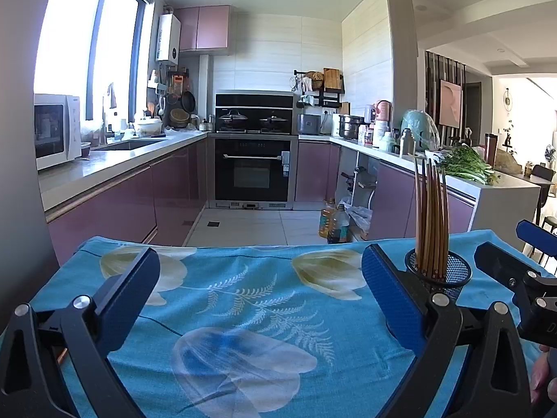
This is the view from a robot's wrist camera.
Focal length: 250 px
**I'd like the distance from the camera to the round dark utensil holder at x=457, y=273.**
I'd say 21.5 centimeters.

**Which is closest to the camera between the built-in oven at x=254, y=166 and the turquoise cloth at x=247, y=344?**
That would be the turquoise cloth.

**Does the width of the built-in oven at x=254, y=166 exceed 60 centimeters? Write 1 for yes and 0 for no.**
1

